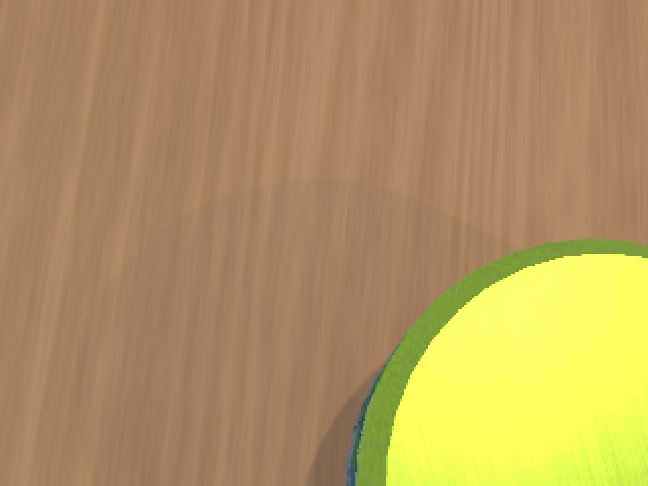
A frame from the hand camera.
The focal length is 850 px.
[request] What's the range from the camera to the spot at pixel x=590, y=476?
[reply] 12.8 cm from the camera.
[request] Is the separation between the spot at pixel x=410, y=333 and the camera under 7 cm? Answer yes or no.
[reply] No.
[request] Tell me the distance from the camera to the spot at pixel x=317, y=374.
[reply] Roughly 16.6 cm from the viewpoint.
